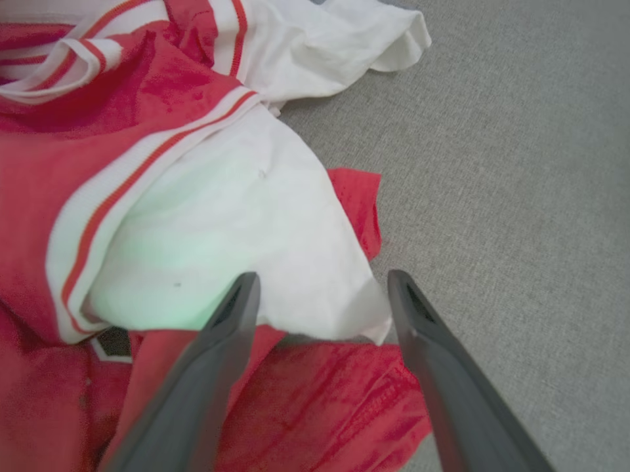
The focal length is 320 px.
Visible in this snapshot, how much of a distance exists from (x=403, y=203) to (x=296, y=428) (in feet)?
0.414

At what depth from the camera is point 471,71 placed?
0.223 meters

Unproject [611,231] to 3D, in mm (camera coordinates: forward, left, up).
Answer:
(195, -192, 3)

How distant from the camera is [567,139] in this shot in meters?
0.210

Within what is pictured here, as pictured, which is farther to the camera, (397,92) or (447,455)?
(397,92)

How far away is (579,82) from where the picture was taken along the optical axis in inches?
9.02

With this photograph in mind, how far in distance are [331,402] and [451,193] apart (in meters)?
0.133

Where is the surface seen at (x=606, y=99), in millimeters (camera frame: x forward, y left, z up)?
(226, -222, 104)

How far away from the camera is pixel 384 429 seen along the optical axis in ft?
0.456

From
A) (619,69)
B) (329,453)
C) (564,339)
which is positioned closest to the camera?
(329,453)

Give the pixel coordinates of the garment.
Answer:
(107,131)

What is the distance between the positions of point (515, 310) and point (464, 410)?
0.463ft

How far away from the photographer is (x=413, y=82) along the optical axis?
21.6cm

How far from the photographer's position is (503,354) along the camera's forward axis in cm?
16.9

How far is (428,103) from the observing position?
0.692 feet

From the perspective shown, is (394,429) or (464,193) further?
(464,193)

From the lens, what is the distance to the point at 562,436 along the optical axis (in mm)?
165

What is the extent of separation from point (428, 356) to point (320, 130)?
158 mm
